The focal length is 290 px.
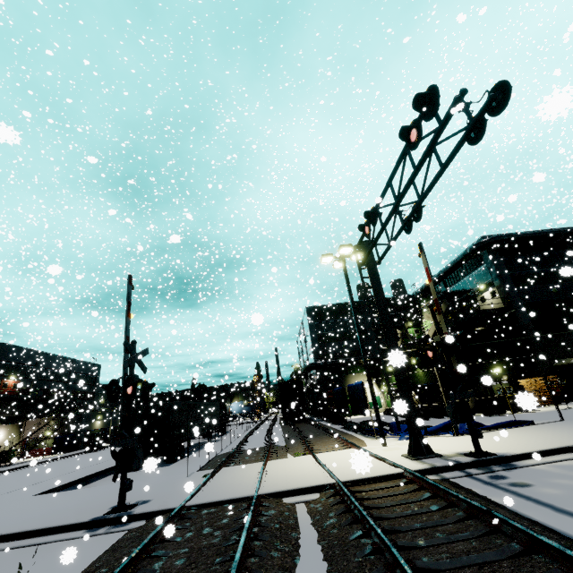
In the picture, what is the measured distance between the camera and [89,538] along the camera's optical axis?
7.50m

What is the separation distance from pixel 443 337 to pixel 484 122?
662 cm

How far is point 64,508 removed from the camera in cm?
983

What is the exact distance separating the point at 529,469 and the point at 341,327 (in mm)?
32721

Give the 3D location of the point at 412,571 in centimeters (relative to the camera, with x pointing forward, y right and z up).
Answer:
(376, 165, -375)

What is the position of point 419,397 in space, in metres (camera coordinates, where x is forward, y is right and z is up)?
(27.92, 12.96, -10.86)

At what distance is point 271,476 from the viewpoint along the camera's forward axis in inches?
403

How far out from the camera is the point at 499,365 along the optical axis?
23.4m

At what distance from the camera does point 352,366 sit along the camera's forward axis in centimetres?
3869

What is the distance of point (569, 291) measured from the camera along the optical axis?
26.0 metres

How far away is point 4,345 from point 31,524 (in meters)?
44.3

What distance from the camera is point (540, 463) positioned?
845 cm

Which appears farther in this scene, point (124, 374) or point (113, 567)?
point (124, 374)

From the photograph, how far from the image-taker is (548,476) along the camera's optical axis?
745 cm

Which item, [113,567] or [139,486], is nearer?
[113,567]

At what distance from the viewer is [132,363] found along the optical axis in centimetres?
985

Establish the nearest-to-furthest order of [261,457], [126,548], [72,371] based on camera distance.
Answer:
[126,548], [261,457], [72,371]

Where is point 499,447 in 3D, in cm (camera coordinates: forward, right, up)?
(1005, 746, -564)

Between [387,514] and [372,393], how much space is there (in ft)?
25.6

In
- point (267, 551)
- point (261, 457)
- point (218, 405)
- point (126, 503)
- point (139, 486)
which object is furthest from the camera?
point (218, 405)

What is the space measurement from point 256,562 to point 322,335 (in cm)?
3578

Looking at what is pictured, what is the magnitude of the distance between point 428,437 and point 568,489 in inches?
305

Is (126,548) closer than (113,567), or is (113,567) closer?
(113,567)
